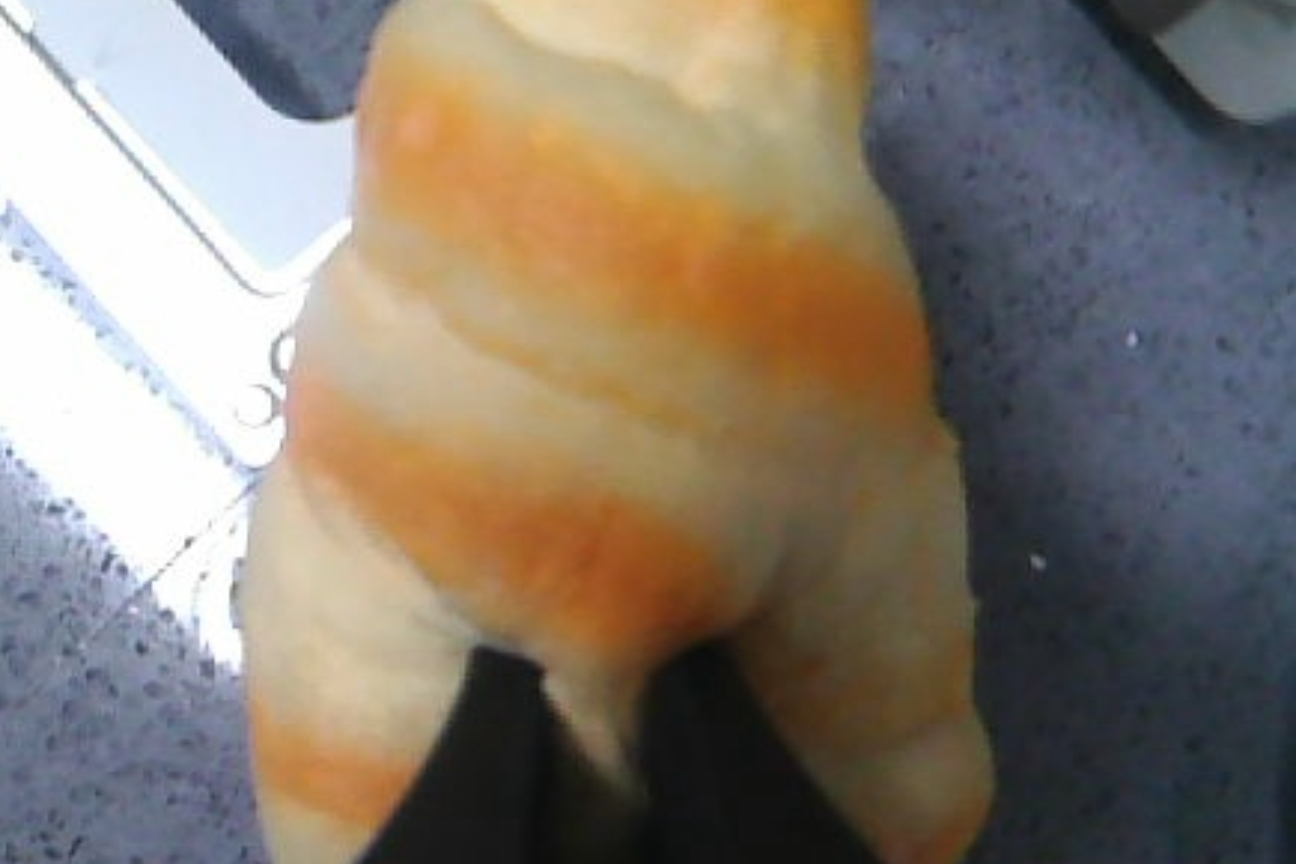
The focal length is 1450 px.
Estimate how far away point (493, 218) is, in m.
0.116
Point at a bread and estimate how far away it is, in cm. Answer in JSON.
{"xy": [612, 418], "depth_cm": 11.2}
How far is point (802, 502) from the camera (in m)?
0.119
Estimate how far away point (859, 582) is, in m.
0.123
